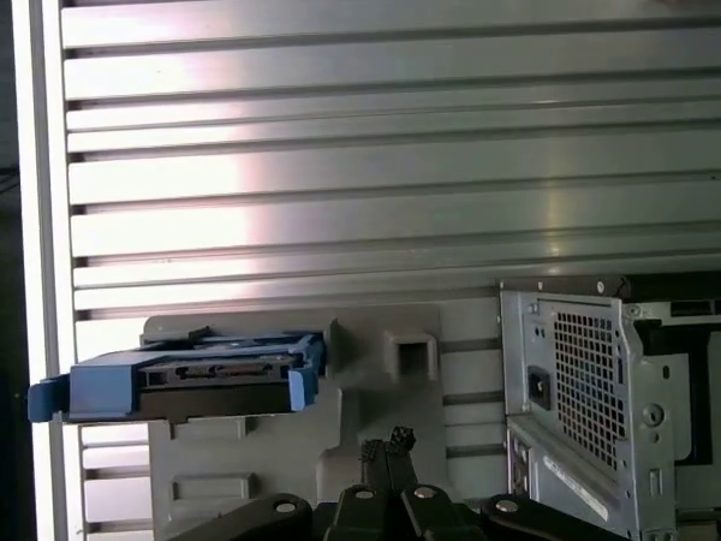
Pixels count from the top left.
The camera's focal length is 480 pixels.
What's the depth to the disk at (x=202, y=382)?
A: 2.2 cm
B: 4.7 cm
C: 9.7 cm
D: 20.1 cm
D
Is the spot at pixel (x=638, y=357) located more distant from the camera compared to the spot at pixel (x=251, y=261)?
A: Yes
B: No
B
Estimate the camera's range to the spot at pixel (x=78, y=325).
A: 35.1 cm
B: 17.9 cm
A
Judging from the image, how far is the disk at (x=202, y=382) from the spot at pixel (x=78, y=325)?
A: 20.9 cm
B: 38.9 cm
A
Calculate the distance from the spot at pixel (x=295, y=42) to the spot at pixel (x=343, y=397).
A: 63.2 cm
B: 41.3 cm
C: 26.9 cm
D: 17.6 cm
C
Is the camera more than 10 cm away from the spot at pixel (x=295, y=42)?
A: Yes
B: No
A
